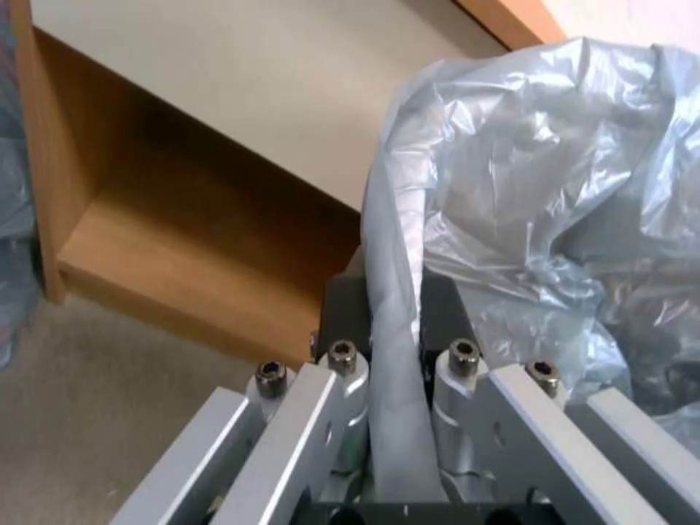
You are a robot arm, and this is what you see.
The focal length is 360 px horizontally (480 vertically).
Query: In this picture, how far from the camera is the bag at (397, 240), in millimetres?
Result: 115 millimetres
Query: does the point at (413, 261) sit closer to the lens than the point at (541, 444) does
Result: nope
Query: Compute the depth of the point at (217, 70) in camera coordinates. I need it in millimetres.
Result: 252 millimetres
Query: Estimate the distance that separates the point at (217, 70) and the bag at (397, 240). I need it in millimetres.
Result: 200 millimetres
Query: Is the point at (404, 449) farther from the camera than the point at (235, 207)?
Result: nope
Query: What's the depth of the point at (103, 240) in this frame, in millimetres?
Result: 423 millimetres
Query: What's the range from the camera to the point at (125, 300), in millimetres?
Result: 432 millimetres
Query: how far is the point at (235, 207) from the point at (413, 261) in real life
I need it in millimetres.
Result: 479 millimetres
